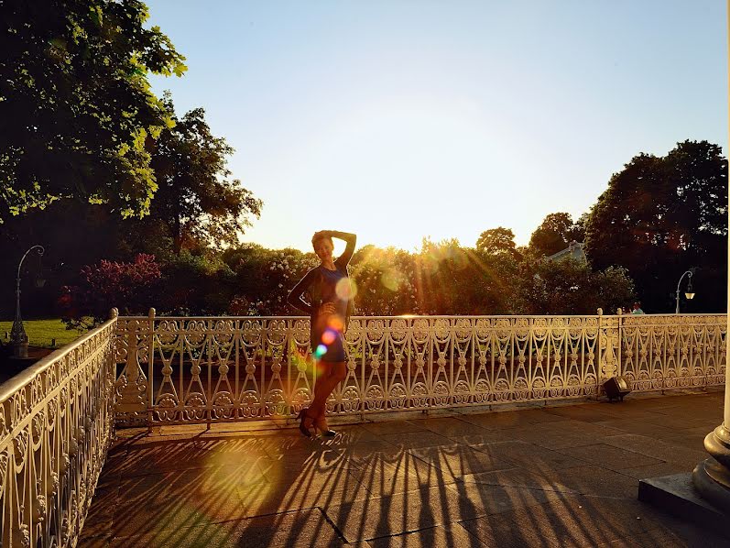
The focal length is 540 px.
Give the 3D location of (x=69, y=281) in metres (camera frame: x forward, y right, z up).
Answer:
(43.32, -23.68, -0.63)

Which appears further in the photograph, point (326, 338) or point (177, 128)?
point (177, 128)

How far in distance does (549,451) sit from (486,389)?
2193mm

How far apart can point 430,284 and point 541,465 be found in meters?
12.2

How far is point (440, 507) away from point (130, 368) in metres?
4.08

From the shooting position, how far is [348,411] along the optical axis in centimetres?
701

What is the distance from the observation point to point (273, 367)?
6829 mm

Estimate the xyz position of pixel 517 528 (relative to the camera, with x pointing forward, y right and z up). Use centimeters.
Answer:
(366, 103, -173)

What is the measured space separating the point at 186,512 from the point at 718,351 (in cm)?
976

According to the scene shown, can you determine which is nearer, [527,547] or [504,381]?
[527,547]

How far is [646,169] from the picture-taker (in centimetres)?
3869

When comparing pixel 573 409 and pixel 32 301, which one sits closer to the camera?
pixel 573 409

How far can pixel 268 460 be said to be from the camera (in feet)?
17.1

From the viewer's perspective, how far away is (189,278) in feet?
62.3

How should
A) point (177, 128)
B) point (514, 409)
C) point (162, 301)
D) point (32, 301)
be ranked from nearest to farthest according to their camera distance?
point (514, 409) → point (162, 301) → point (177, 128) → point (32, 301)

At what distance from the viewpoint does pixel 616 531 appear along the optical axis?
3.61m

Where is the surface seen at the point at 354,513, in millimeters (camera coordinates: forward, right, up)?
(3906, -72, -1733)

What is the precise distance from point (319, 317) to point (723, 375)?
8.18 metres

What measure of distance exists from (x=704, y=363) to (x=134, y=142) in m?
12.2

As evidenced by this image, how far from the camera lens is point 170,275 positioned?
19202mm

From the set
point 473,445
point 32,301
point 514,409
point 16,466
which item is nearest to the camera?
point 16,466

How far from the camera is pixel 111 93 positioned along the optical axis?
11.4 meters

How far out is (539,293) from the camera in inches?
800
